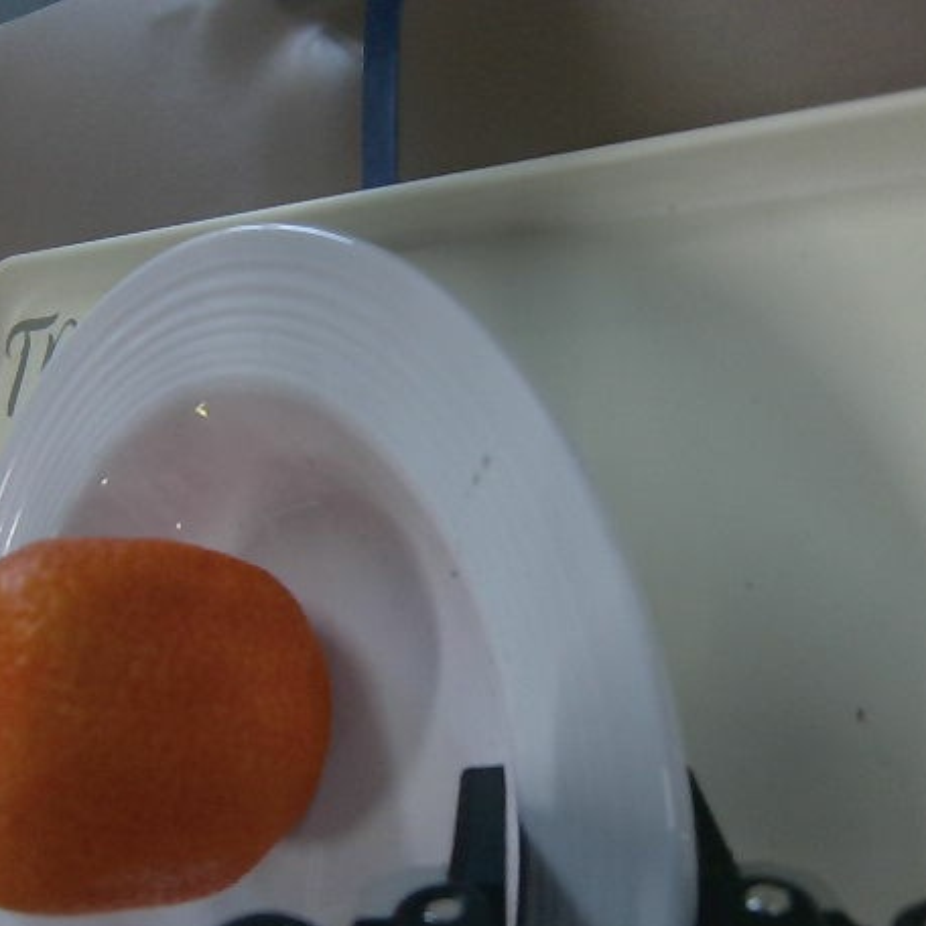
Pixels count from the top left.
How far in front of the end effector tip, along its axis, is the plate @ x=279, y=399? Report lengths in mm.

about 25 mm

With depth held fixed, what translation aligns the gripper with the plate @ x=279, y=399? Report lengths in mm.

54 mm to the left; 72 mm up

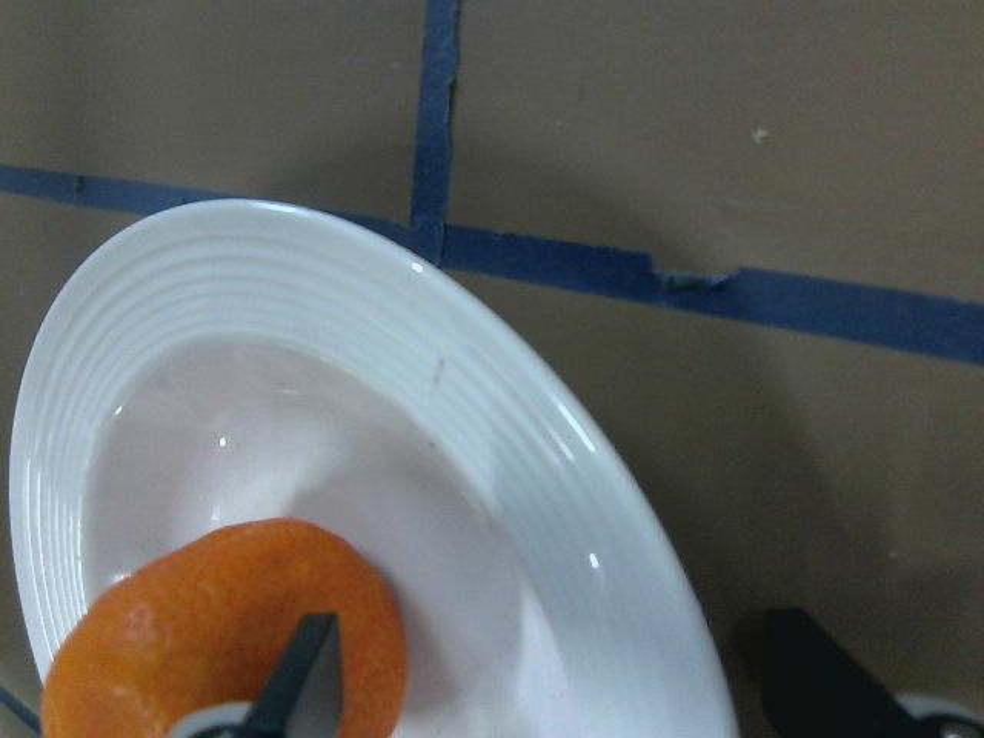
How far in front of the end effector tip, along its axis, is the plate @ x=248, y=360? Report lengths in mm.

about 16 mm

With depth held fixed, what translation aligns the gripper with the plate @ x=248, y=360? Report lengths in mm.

70 mm to the left; 58 mm up

